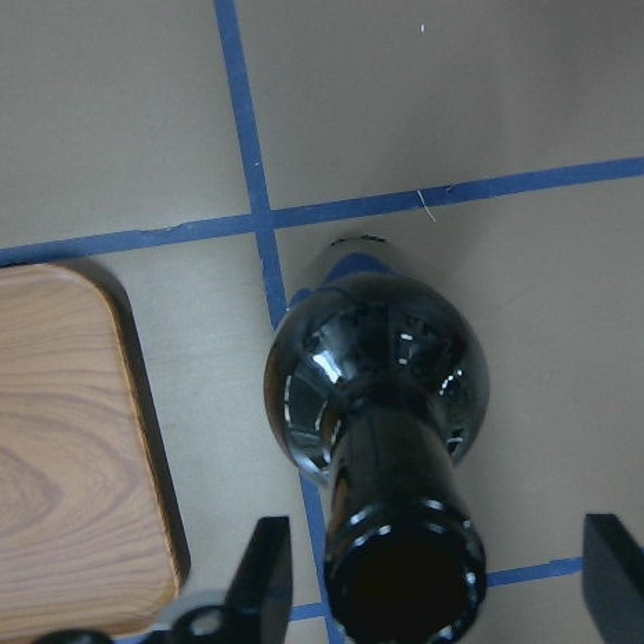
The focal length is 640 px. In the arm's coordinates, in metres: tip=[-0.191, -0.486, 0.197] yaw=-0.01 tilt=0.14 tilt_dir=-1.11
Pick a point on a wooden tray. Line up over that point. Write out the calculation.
Wooden tray: pixel (57, 541)
Going straight down, the gripper lands at: (384, 336)
Gap right in the image ~ -0.192 m
Gap up in the image ~ -0.117 m
Image right, in the arm's axes = (cos(yaw), sin(yaw)) = (cos(-0.01), sin(-0.01)) = (1.000, -0.010)
Image up, in the arm's axes = (-sin(yaw), cos(yaw)) = (0.010, 1.000)
Move = gap right * image right + gap up * image up = -0.192 * (1.000, -0.010) + (-0.117) * (0.010, 1.000) = (-0.193, -0.115) m
Target = tip + move = (-0.191, -0.486) + (-0.193, -0.115) = (-0.384, -0.601) m
Distance to move = sqrt((-0.193)**2 + (-0.115)**2) = 0.225 m
Lined up before the move (within 0.02 m)? 0.225 >= 0.02, so no
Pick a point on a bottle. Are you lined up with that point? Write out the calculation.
Bottle: pixel (376, 380)
Going straight down, the gripper lands at: (384, 336)
Gap right in the image ~ -0.012 m
Gap up in the image ~ 0.036 m, ignoring height (the point only appears below the landing spot because of the viewpoint)
Image right, in the arm's axes = (cos(yaw), sin(yaw)) = (cos(-0.01), sin(-0.01)) = (1.000, -0.010)
Image up, in the arm's axes = (-sin(yaw), cos(yaw)) = (0.010, 1.000)
Move = gap right * image right + gap up * image up = -0.012 * (1.000, -0.010) + 0.036 * (0.010, 1.000) = (-0.012, 0.036) m
Target = tip + move = (-0.191, -0.486) + (-0.012, 0.036) = (-0.203, -0.450) m
Distance to move = sqrt((-0.012)**2 + 0.036**2) = 0.038 m
Lined up (within 0.02 m)? 0.038 >= 0.02, so no
